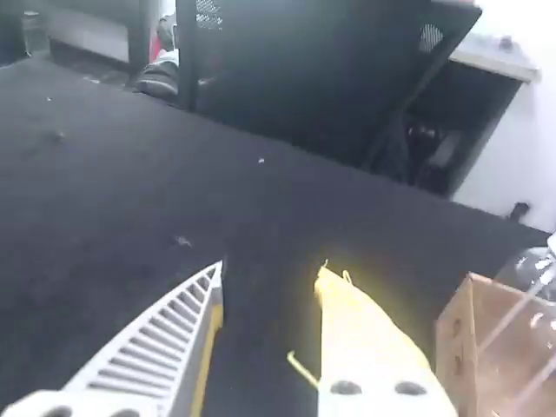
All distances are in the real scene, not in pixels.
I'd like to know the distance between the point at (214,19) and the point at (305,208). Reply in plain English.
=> The 3D distance between the point at (214,19) and the point at (305,208) comes to 18.9 in.
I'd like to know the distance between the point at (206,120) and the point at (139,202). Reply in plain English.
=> The 3D distance between the point at (206,120) and the point at (139,202) comes to 7.0 in.
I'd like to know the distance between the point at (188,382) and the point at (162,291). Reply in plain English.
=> The 3D distance between the point at (188,382) and the point at (162,291) comes to 6.9 in.
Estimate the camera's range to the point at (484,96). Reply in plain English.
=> The range from the camera to the point at (484,96) is 51.9 in.
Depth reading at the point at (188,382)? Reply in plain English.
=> The point at (188,382) appears at a camera distance of 3.5 in.
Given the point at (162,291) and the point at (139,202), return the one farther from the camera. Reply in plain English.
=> Of the two, the point at (162,291) and the point at (139,202), the farther is the point at (139,202).
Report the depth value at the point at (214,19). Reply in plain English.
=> The distance from the camera to the point at (214,19) is 27.4 in.
